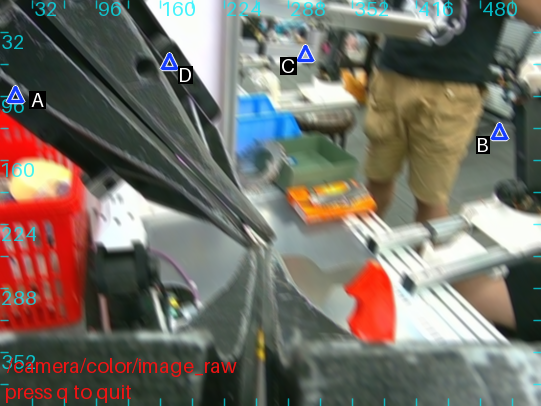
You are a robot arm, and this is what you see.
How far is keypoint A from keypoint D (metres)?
0.064 meters
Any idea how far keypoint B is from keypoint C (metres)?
3.453 meters
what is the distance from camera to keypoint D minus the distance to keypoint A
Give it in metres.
0.035 meters
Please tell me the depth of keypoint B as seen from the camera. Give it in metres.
3.726 meters
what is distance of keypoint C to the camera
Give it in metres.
0.917 meters
